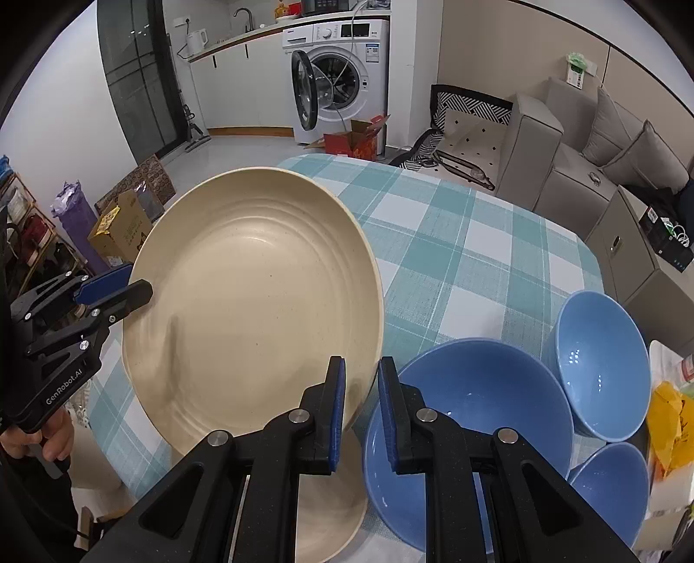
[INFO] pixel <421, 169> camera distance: 129.6 cm.
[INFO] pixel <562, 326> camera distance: 21.6 cm.
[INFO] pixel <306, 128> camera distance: 116.1 cm.
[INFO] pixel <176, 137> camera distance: 162.1 cm.
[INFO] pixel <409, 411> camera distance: 8.4 cm.
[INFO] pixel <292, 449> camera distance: 6.5 cm.
